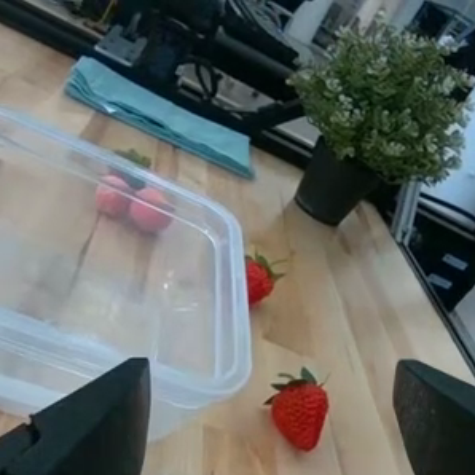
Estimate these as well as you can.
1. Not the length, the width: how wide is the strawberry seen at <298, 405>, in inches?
Approximately 1.3 in.
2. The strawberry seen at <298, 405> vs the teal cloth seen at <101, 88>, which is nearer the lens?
That's the strawberry.
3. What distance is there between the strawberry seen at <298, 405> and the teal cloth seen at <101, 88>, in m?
0.440 m
